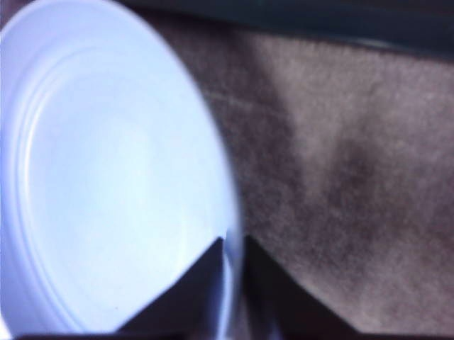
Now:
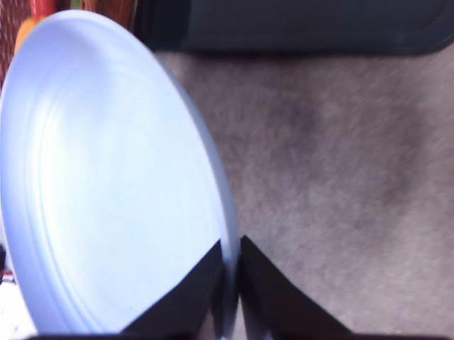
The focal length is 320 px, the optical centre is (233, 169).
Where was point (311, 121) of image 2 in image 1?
[272, 158]
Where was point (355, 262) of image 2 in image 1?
out of view
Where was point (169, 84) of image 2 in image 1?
moved
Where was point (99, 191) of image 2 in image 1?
out of view
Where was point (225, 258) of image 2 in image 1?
on the gripper
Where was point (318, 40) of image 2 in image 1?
[293, 10]
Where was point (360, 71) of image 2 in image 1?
[366, 84]
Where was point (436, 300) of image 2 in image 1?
out of view
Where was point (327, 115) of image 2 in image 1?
[300, 153]
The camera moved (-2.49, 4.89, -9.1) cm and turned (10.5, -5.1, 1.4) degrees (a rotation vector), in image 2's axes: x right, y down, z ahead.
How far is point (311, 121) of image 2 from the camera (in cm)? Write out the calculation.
Same point in image 1: (272, 158)
Lens distortion: small
Corrected for the turn = (272, 158) rotated by (-10.5, 5.1, -1.4) degrees = (302, 216)
Parallax in y = 216 - 121 = 95 px
Pixels from centre = 216 - 169 = 47 px
Depth = (focal length * move down - pixels from centre * move ahead) / parallax = (320 * 4.89 - 47 * (-9.1)) / 95 = (1564.8 - (-427.7)) / 95 = 1992.5 / 95 = 21.0 cm
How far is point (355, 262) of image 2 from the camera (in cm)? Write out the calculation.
Same point in image 1: out of view, so can't triangulate
Estimated depth ~ 19.0 cm
